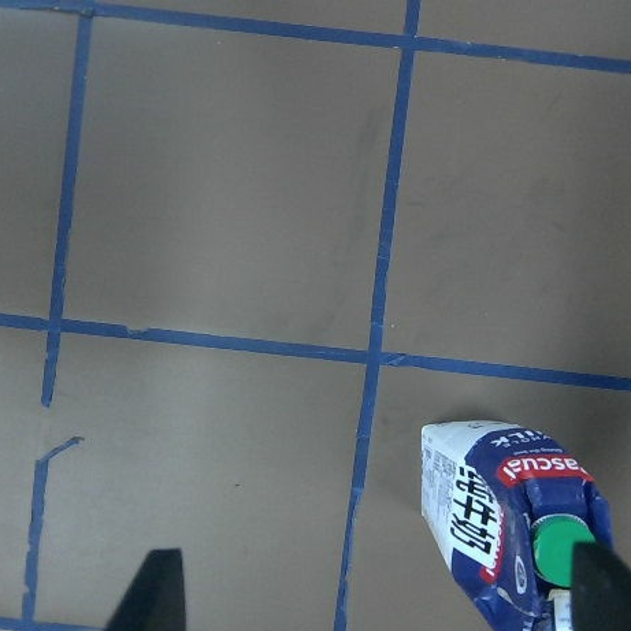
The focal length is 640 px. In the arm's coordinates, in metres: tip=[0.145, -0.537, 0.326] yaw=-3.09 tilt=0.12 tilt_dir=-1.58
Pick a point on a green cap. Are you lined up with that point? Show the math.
Green cap: at (559, 533)
Spot straight below the gripper: (340, 408)
Gap right in the picture: about 0.099 m
Gap up in the picture: about -0.041 m
Picture right, in the arm's axes = (cos(yaw), sin(yaw)) = (cos(-3.09), sin(-3.09)) = (-0.999, -0.052)
Picture up, in the arm's axes = (-sin(yaw), cos(yaw)) = (0.052, -0.999)
Move = gap right * picture right + gap up * picture up = 0.099 * (-0.999, -0.052) + (-0.041) * (0.052, -0.999) = (-0.101, 0.036) m
Goal = tip + move = (0.145, -0.537) + (-0.101, 0.036) = (0.044, -0.501) m
Length of the move = sqrt((-0.101)^2 + 0.036^2) = 0.107 m
Lined up (within 0.02 m)? 0.107 >= 0.02, so no
